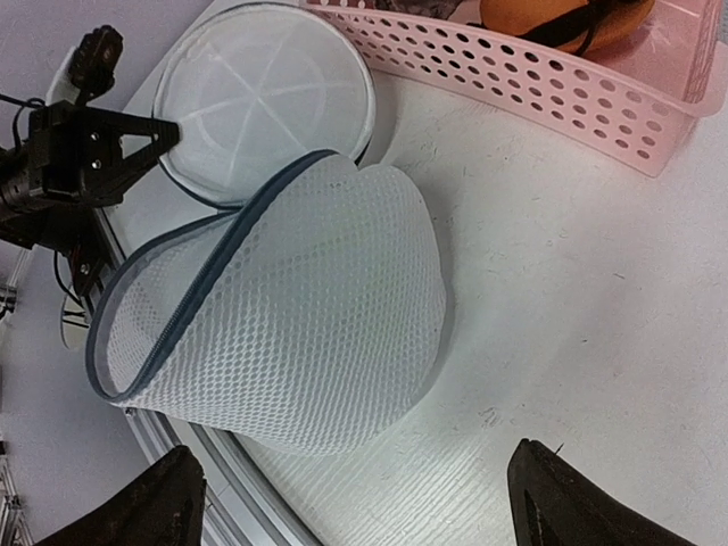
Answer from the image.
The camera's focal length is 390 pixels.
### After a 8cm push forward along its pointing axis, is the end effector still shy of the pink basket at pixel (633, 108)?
Yes

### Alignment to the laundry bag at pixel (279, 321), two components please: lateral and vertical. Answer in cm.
2.9cm to the left; 0.9cm up

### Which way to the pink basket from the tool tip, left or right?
Right

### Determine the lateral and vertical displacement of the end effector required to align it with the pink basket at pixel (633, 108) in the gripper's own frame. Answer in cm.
14.0cm to the right; 9.6cm up

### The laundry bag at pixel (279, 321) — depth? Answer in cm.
Around 14.3cm

